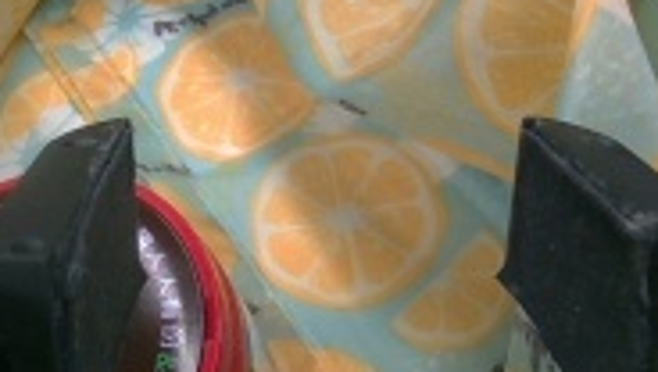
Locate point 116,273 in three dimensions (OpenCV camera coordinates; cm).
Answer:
(-2.4, 1.0, 8.7)

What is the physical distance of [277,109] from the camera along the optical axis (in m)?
0.224

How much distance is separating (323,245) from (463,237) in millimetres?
35

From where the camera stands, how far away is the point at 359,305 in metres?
0.192

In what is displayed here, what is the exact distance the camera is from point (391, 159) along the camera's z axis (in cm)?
21.0

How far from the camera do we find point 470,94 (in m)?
0.143

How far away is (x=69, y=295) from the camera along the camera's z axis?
68mm

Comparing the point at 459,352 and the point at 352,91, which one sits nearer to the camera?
the point at 352,91

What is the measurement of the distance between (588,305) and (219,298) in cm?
5.7

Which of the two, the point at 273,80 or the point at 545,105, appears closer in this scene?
the point at 545,105

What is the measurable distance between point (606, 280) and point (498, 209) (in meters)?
0.120

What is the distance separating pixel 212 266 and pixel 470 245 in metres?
0.089

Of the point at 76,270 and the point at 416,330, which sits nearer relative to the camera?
the point at 76,270

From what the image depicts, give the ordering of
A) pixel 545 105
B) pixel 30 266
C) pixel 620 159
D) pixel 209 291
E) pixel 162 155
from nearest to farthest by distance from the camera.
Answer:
pixel 30 266, pixel 620 159, pixel 209 291, pixel 545 105, pixel 162 155

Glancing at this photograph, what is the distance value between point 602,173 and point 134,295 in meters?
0.069

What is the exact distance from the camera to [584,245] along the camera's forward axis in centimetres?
8.3

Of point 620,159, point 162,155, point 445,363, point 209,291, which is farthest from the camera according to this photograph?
point 162,155

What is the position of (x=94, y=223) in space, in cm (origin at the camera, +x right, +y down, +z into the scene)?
(-2.4, 0.4, 7.7)

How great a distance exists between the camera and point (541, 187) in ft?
0.304

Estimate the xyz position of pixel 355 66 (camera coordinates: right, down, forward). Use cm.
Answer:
(0.5, -2.4, 15.6)

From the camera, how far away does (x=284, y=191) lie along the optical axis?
210 mm

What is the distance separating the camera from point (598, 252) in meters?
0.080

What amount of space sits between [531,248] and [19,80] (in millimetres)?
195
